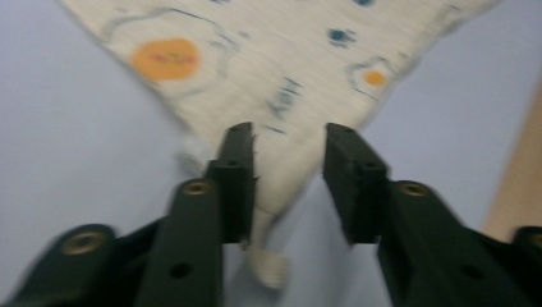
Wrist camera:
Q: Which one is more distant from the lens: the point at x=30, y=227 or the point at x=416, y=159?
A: point at x=416, y=159
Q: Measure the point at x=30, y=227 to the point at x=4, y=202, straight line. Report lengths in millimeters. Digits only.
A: 17
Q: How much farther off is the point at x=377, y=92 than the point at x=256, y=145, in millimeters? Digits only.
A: 26
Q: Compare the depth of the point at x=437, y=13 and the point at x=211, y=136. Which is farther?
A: point at x=437, y=13
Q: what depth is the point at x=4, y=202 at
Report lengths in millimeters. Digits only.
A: 113
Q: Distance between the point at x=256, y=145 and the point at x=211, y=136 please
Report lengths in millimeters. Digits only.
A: 21
